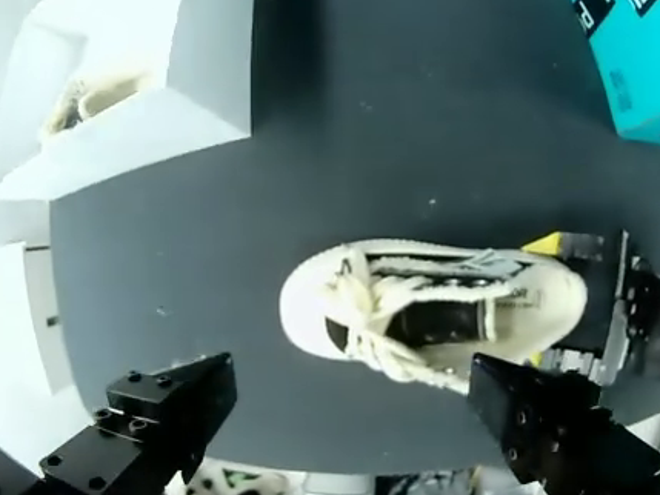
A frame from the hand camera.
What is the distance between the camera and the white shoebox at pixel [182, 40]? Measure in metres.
About 0.176 metres
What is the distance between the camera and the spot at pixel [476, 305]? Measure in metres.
About 0.206 metres
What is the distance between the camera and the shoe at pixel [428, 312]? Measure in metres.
About 0.219 metres
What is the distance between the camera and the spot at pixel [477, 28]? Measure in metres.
About 0.257 metres
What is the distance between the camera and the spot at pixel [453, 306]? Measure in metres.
About 0.213 metres
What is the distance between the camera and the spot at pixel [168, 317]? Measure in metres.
About 0.334 metres
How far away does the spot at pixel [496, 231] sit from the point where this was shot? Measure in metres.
About 0.269 metres
